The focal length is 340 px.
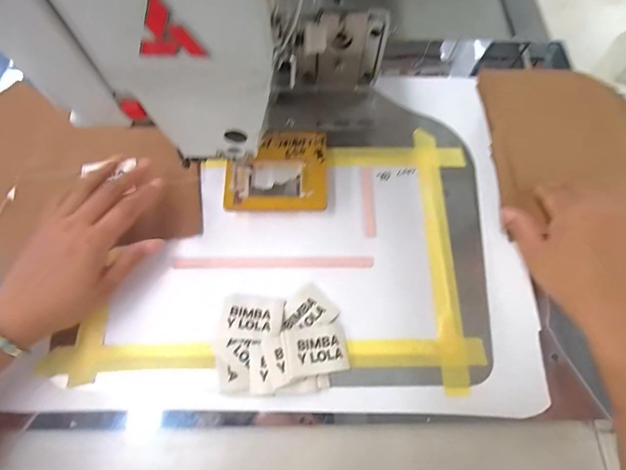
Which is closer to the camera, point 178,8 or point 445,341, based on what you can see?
point 178,8

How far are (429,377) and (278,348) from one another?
0.455 feet

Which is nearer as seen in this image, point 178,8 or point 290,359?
point 178,8

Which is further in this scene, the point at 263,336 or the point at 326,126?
the point at 326,126

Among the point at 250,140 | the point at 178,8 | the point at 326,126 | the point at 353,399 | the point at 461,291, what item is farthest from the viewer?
the point at 326,126

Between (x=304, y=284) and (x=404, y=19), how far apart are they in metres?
0.395

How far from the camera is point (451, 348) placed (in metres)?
0.315

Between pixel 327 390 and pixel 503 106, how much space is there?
374 mm

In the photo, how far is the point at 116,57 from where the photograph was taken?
0.639 ft

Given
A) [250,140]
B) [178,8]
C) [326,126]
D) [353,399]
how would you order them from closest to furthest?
[178,8] → [250,140] → [353,399] → [326,126]

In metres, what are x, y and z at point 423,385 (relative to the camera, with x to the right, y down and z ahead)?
(0.098, 0.134, 0.305)

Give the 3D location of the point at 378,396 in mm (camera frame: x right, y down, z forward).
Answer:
(58, 144, 303)

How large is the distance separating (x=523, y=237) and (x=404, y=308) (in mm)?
130

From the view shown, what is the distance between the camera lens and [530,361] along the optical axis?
31.0cm

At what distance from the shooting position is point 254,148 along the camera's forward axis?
287 millimetres

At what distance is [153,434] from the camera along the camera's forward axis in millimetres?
297

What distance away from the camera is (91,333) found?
31.6cm

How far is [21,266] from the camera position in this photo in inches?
11.19

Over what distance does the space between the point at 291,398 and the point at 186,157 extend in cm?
23.2

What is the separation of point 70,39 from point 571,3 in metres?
0.725

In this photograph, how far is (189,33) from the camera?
17.9 centimetres

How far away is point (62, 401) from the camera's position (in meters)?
0.296

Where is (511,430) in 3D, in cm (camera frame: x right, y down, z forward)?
(18.1, 17.8, 31.1)
